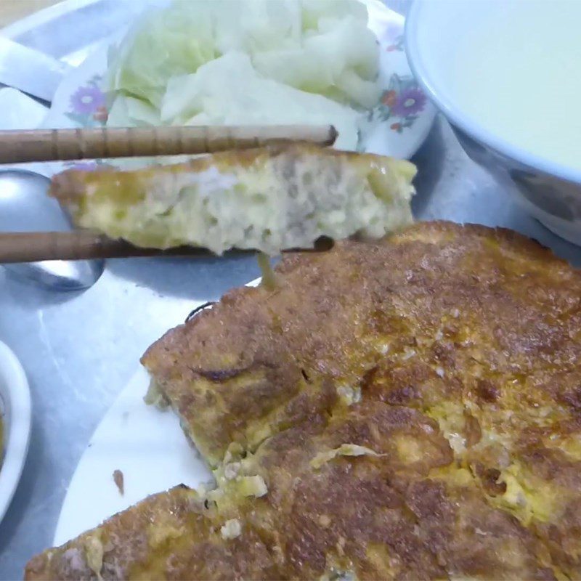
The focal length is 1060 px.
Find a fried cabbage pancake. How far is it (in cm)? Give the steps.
Position in the image: (245, 199)
Edge pixels: (64, 205), (413, 190)
Size in the image = sqrt((413 - 64)^2 + (205 - 190)^2) = 349 px
Physical size ≈ 8.4 cm
Distance from the camera = focal length * physical size / size in the image = 1060 * 8.4 / 349 = 25.5 cm
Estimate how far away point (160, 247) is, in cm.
25.6
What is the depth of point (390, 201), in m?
0.263
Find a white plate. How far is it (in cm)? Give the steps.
Position in the image: (129, 454)
Edge pixels: (55, 544), (258, 278)
Size in the image = sqrt((258 - 55)^2 + (544 - 278)^2) = 335 px
Physical size ≈ 9.4 cm
Distance from the camera = focal length * physical size / size in the image = 1060 * 9.4 / 335 = 29.7 cm
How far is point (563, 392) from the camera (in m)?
0.272
